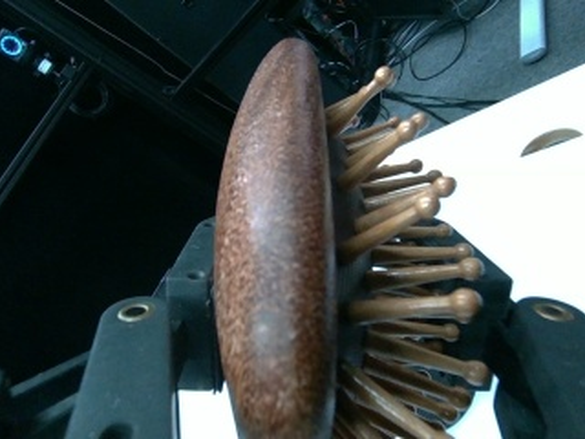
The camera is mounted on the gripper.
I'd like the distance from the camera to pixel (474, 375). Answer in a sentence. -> Pixel (474, 375) has a depth from the camera of 0.069m.
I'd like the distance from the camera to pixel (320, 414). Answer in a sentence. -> Pixel (320, 414) has a depth from the camera of 0.054m.
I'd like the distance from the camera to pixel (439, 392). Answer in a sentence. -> Pixel (439, 392) has a depth from the camera of 0.074m.
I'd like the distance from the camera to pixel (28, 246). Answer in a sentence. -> Pixel (28, 246) has a depth from the camera of 1.173m.
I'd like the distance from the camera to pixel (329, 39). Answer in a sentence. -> Pixel (329, 39) has a depth from the camera of 1.889m.
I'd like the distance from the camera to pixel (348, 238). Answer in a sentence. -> Pixel (348, 238) has a depth from the camera of 0.075m.
